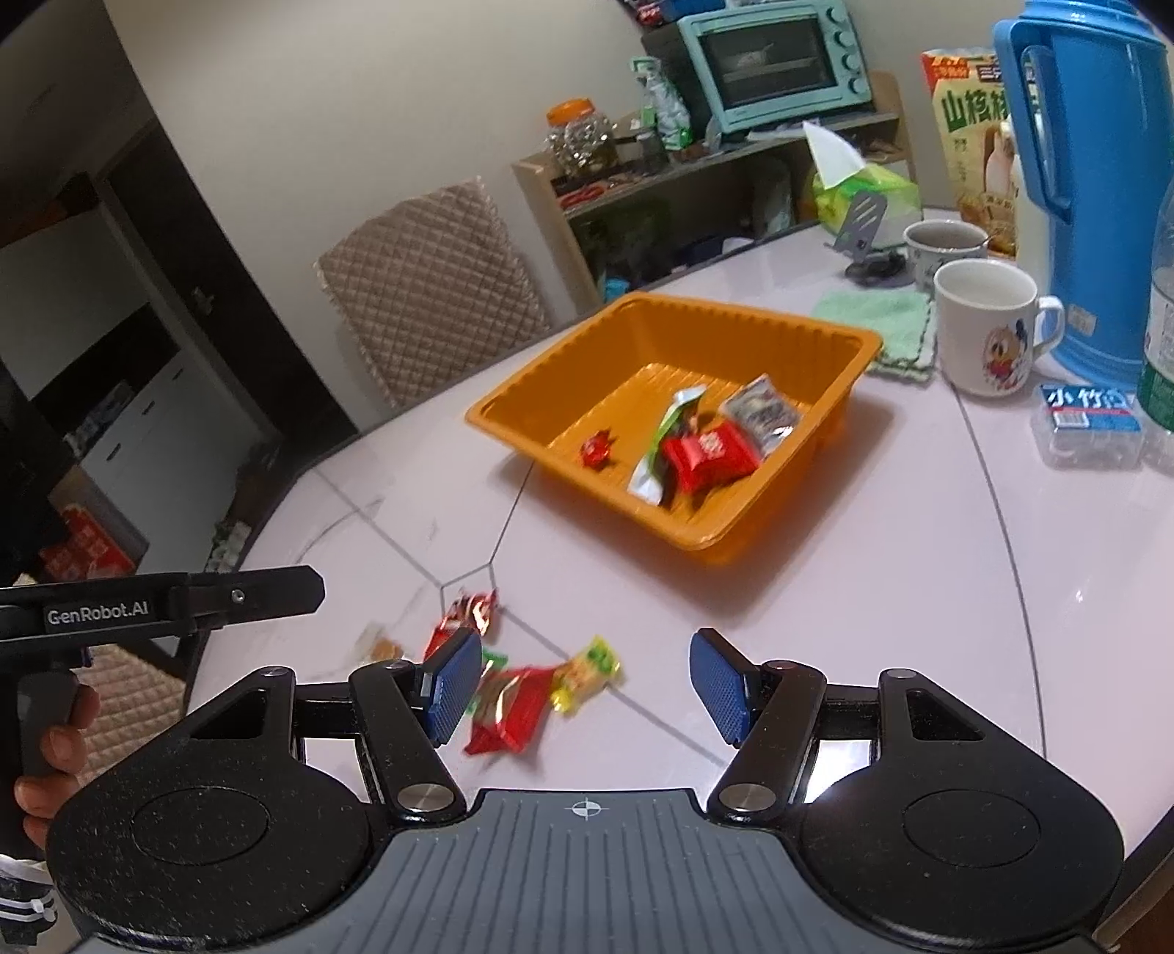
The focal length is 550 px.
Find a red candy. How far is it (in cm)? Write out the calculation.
Location: (711, 459)
Edge pixels: (703, 433), (720, 484)
Span in the image = √((720 - 703)² + (484 - 433)²) = 54 px
Actual span ≈ 3.8 cm
Depth = focal length · actual span / span in the image = 550 · 3.8 / 54 = 38.7 cm
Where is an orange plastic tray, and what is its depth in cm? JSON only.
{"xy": [613, 376], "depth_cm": 51.7}
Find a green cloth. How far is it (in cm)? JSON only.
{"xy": [899, 316], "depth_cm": 40.5}
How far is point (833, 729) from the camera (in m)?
0.082
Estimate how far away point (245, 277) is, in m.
2.387
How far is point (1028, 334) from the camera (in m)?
0.281
